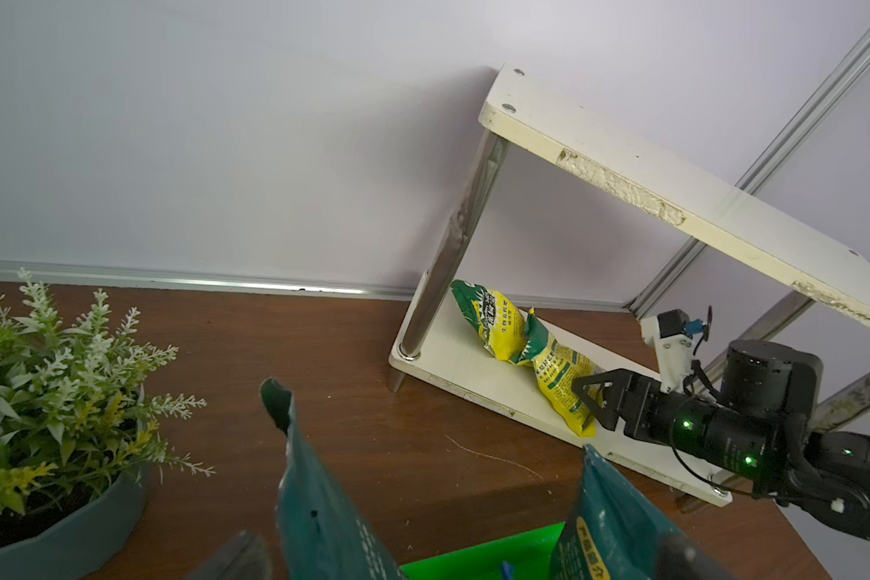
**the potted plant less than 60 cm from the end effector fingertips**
yep

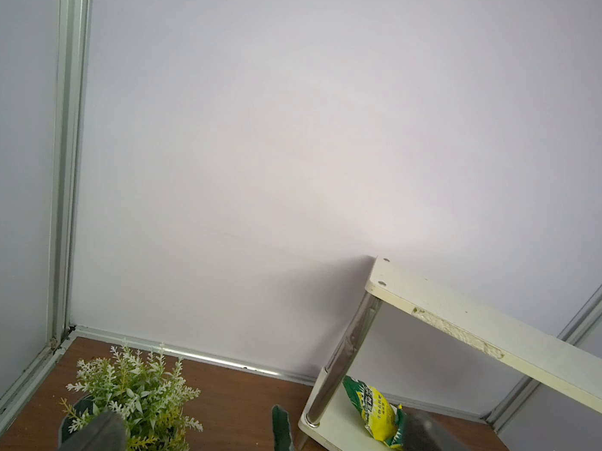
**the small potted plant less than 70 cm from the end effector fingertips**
yep

